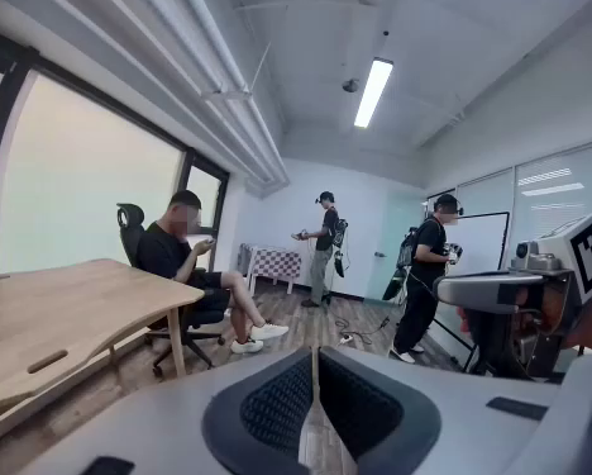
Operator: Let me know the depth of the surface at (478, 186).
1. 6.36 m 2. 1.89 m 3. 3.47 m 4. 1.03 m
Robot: 2. 1.89 m
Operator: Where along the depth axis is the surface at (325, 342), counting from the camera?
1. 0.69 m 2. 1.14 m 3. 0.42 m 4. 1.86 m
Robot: 4. 1.86 m
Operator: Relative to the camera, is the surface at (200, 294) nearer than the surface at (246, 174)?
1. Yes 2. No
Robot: 1. Yes
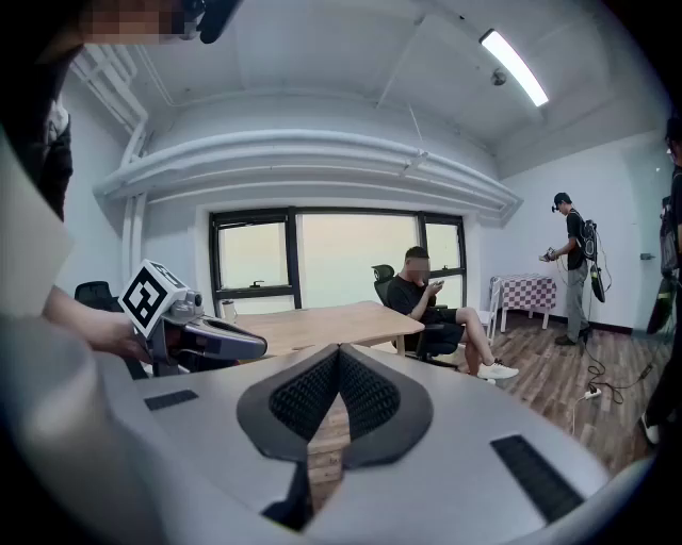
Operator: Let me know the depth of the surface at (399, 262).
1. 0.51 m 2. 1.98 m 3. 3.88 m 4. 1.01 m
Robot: 2. 1.98 m
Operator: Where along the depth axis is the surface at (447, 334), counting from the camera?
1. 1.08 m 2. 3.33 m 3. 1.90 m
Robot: 1. 1.08 m
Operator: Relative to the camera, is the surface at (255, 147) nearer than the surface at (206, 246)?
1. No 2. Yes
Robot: 2. Yes
